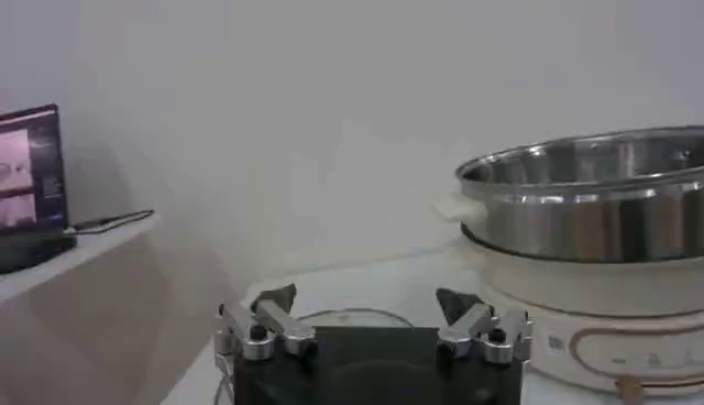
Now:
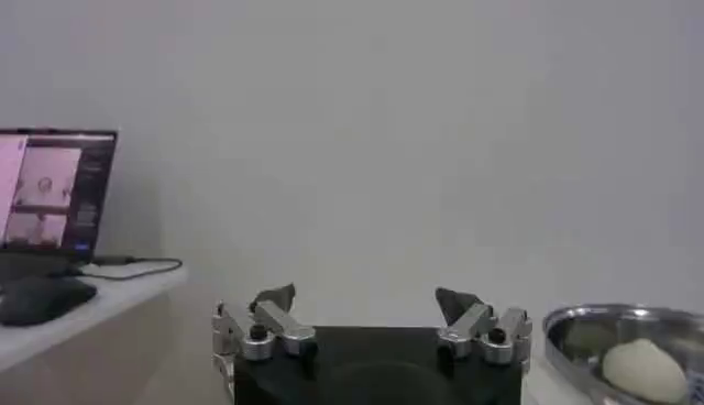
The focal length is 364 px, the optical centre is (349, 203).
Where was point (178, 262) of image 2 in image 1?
[150, 211]
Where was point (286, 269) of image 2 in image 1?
[252, 200]
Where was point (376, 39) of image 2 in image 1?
out of view
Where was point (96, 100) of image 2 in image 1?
[28, 82]
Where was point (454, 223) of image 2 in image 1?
[390, 122]
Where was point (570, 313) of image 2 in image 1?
[481, 161]
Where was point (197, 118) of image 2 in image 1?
[132, 77]
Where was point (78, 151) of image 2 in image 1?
[25, 131]
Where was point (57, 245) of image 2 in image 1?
[33, 221]
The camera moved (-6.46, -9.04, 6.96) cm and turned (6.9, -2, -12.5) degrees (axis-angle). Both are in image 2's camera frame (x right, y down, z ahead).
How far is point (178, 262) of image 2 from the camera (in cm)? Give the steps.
Same point in image 1: (150, 211)
Lens distortion: small
With the camera's turn undone = (150, 211) rotated by (-6.9, 2, 12.5) degrees = (164, 213)
Disparity in y = 213 − 262 = -49 px
Pixels from centre = 213 − 203 = 10 px
Depth = (focal length × move down − pixels from centre × move ahead) ÷ disparity = (364 × (-9.04) − 10 × 6.96) ÷ (-49) = (-3290.56 − 69.6) ÷ (-49) = -3360.16 ÷ (-49) = 68.6 cm
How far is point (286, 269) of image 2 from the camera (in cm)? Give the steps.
Same point in image 1: (252, 200)
Lens distortion: small
With the camera's turn undone = (252, 200) rotated by (-6.9, 2, 12.5) degrees = (263, 224)
Disparity in y = 224 − 269 = -45 px
Pixels from centre = 224 − 203 = 21 px
Depth = (focal length × move down − pixels from centre × move ahead) ÷ disparity = (364 × (-9.04) − 21 × 6.96) ÷ (-45) = (-3290.56 − 146.16) ÷ (-45) = -3436.72 ÷ (-45) = 76.4 cm
